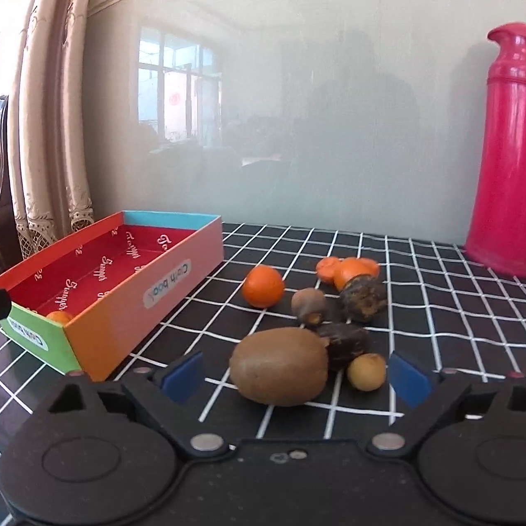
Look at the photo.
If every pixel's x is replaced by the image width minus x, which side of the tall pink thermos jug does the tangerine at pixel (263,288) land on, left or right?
Right
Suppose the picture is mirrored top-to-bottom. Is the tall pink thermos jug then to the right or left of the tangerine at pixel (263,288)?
Right
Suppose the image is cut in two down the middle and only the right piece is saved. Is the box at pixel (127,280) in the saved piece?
No
